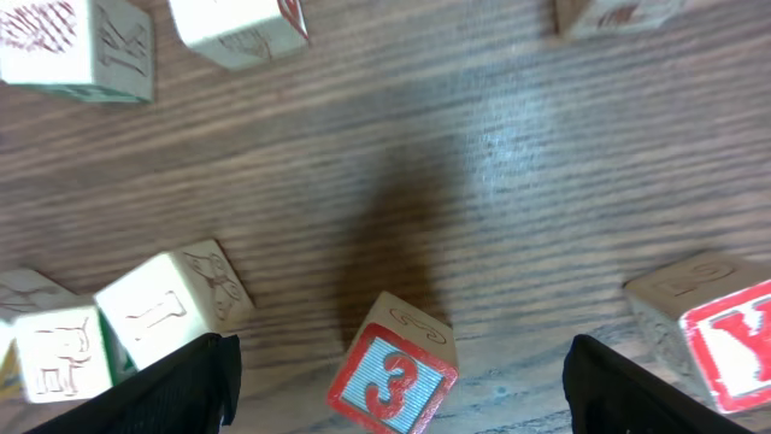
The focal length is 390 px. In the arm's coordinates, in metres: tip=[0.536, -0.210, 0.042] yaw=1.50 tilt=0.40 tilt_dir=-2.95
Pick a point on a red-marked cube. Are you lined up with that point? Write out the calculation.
Red-marked cube: pixel (398, 375)
Where the gripper would land: (388, 337)
Gap right in the image: about 0.003 m
Gap up in the image: about -0.011 m
Image right, in the arm's axes = (cos(yaw), sin(yaw)) = (cos(1.50), sin(1.50)) = (0.071, 0.997)
Image up, in the arm's axes = (-sin(yaw), cos(yaw)) = (-0.997, 0.071)
Move = gap right * image right + gap up * image up = 0.003 * (0.071, 0.997) + (-0.011) * (-0.997, 0.071) = (0.011, 0.002) m
New position = tip + move = (0.536, -0.210) + (0.011, 0.002) = (0.547, -0.208) m
Length of the move = sqrt(0.011^2 + 0.002^2) = 0.011 m
Lined up (within 0.02 m)? 0.011 < 0.02, so yes
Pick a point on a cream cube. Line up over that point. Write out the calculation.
Cream cube: pixel (242, 31)
Where the gripper would land: (388, 337)
Gap right in the image: about -0.044 m
Gap up in the image: about 0.085 m
Image right, in the arm's axes = (cos(yaw), sin(yaw)) = (cos(1.50), sin(1.50)) = (0.071, 0.997)
Image up, in the arm's axes = (-sin(yaw), cos(yaw)) = (-0.997, 0.071)
Move = gap right * image right + gap up * image up = -0.044 * (0.071, 0.997) + 0.085 * (-0.997, 0.071) = (-0.088, -0.038) m
New position = tip + move = (0.536, -0.210) + (-0.088, -0.038) = (0.448, -0.248) m
Length of the move = sqrt((-0.088)^2 + (-0.038)^2) = 0.096 m
Lined up before moving (within 0.02 m)? 0.096 >= 0.02, so no
